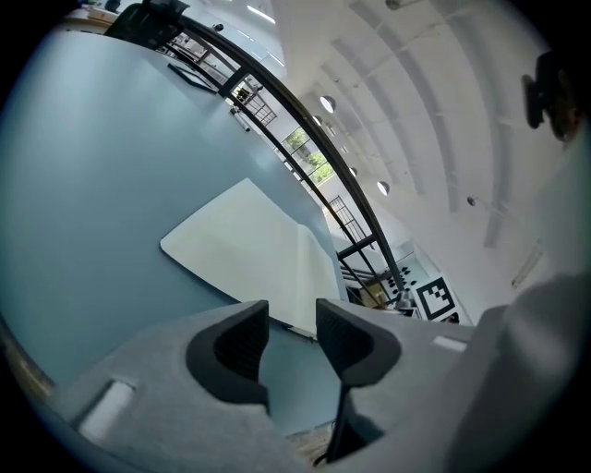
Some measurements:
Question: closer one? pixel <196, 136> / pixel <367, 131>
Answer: pixel <196, 136>

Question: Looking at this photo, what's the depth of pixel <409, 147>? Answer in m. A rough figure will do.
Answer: 3.0

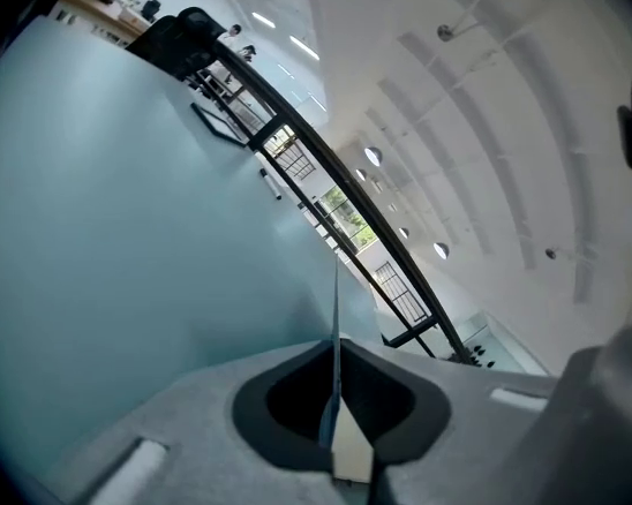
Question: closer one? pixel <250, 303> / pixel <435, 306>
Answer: pixel <250, 303>

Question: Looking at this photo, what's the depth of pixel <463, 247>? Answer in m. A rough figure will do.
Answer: 4.4

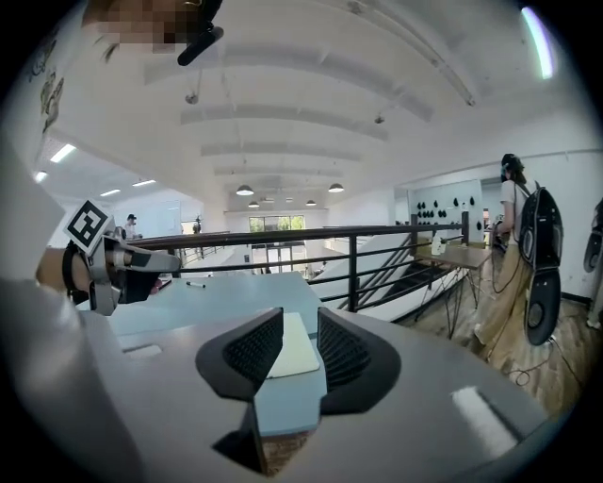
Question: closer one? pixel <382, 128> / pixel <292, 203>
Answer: pixel <382, 128>

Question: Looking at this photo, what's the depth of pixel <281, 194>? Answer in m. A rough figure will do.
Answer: 6.2

